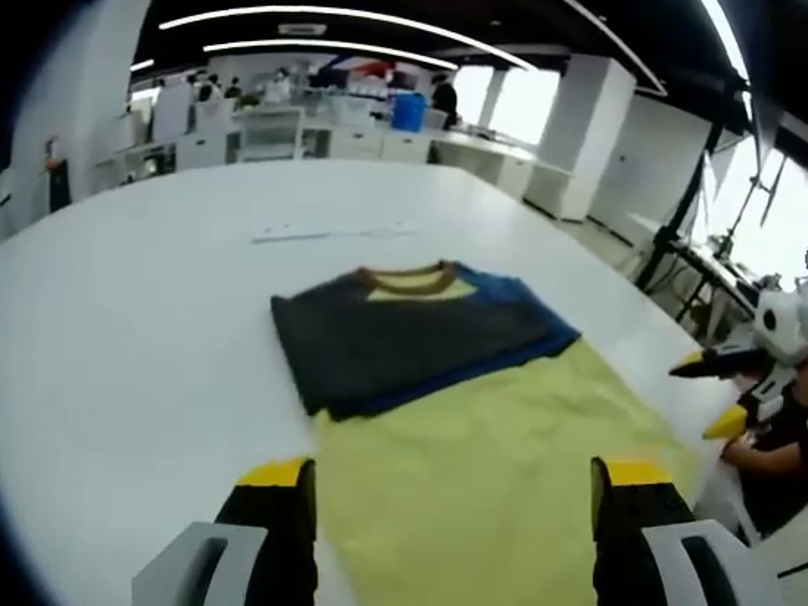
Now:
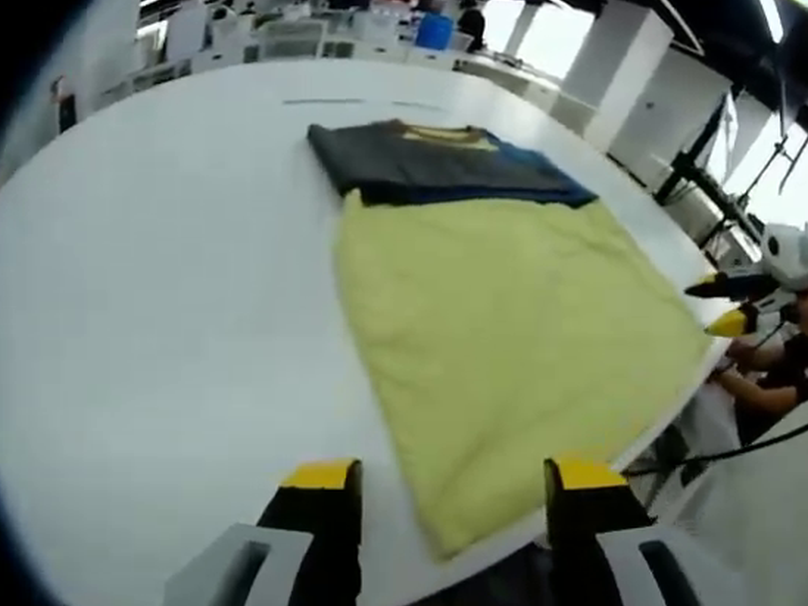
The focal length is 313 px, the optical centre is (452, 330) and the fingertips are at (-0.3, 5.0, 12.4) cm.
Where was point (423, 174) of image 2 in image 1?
[393, 366]
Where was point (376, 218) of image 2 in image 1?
[346, 440]
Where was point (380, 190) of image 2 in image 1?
[350, 404]
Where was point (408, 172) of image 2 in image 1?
[377, 368]
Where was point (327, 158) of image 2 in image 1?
[292, 354]
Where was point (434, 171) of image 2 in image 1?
[406, 359]
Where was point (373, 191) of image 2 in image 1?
[342, 406]
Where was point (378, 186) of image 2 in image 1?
[349, 400]
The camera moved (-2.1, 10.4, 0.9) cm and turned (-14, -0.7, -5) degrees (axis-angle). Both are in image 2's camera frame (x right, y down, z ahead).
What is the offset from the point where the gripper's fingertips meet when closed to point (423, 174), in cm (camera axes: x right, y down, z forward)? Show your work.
Same point in image 1: (393, 366)
Lens distortion: too large to triangulate
Depth by eye: about 26.3 cm
Right of the camera: about -2.7 cm
Down from the camera: about -14.5 cm
From the fingertips = (right, down, depth) - fingertips = (-2.7, -14.5, 26.3) - (-0.3, 5.0, 12.4) = (-2.4, -19.5, 13.9) cm
Between the fingers? no
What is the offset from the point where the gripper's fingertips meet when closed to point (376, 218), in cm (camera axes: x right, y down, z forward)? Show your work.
Same point in image 1: (346, 440)
Lens distortion: too large to triangulate
Depth by eye: about 21.5 cm
Right of the camera: about -5.6 cm
Down from the camera: about -8.3 cm
From the fingertips = (right, down, depth) - fingertips = (-5.6, -8.3, 21.5) - (-0.3, 5.0, 12.4) = (-5.3, -13.3, 9.1) cm
Between the fingers? no
